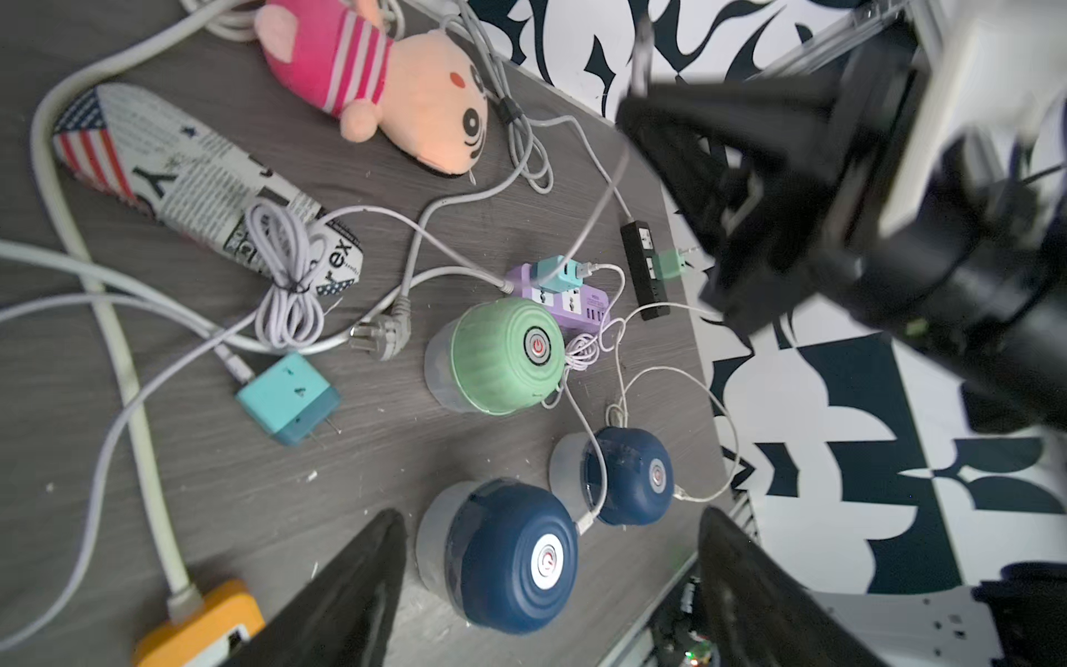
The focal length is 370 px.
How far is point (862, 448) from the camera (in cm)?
64.0
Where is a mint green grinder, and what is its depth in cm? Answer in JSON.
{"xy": [494, 355], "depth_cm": 26.8}
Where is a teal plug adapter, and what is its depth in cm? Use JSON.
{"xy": [290, 399], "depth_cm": 24.0}
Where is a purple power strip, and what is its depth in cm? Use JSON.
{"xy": [576, 307], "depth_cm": 47.1}
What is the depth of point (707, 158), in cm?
15.6
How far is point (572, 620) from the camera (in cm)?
39.8
